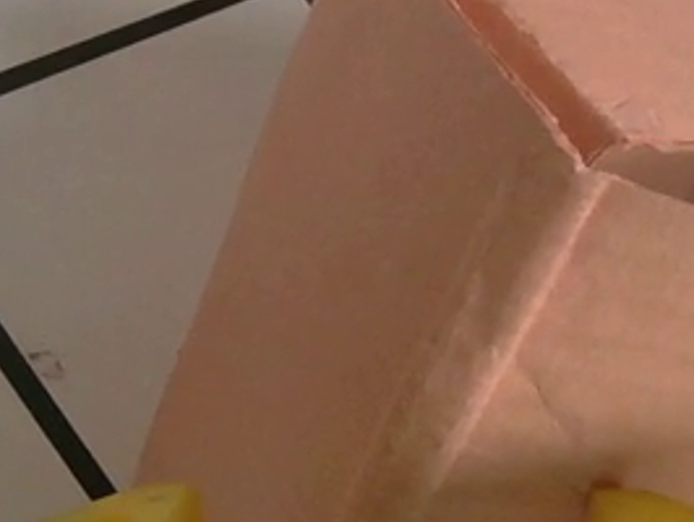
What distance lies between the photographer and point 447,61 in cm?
8.4

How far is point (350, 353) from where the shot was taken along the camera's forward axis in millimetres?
93

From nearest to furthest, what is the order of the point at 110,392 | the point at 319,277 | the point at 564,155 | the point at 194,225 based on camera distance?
the point at 564,155 → the point at 319,277 → the point at 110,392 → the point at 194,225

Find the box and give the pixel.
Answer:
(593, 210)

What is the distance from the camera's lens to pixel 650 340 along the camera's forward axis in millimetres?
83

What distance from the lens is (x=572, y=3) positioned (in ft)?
0.299

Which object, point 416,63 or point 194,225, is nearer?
point 416,63

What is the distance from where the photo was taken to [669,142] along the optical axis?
0.262 ft

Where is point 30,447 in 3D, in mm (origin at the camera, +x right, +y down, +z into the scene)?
(-45, 26, 151)

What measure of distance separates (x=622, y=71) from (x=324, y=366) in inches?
1.49

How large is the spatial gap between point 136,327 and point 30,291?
0.018 m

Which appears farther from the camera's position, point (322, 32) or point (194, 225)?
point (194, 225)

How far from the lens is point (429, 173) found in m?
0.085

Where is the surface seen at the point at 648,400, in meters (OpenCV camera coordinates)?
(0.026, 0.012, 0.088)

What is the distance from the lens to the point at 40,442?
0.152 metres

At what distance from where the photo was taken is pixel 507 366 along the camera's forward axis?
0.078m

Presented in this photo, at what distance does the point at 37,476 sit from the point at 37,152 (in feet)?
0.173
